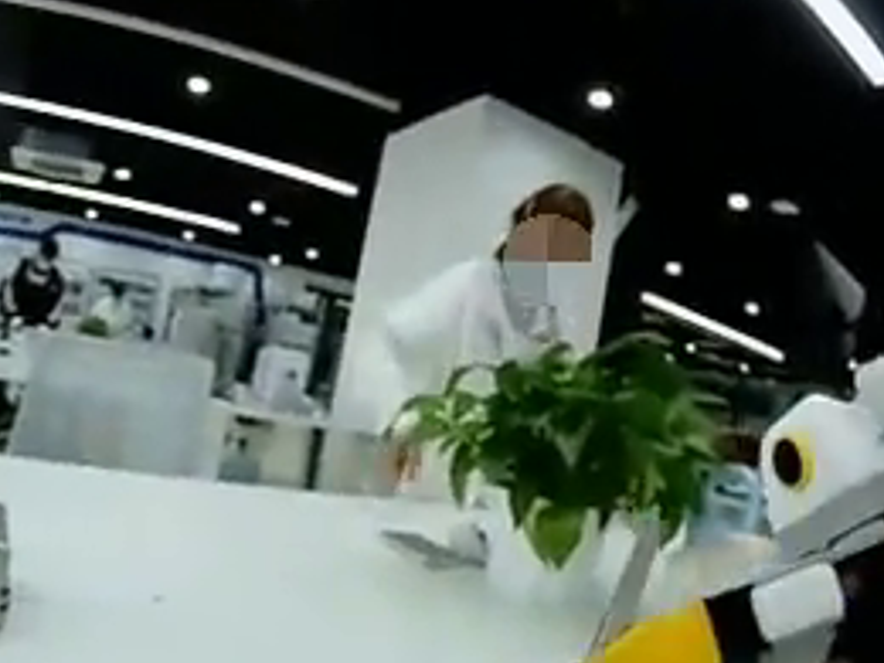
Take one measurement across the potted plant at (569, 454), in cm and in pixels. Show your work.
Real size ~ 22.0 cm
Opposite edges: (546, 352), (589, 538)
Size in pixels = sqrt((589 - 546)**2 + (538 - 352)**2) = 191 px
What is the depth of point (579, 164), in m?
3.334
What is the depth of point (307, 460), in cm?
371.2
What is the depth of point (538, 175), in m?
3.245
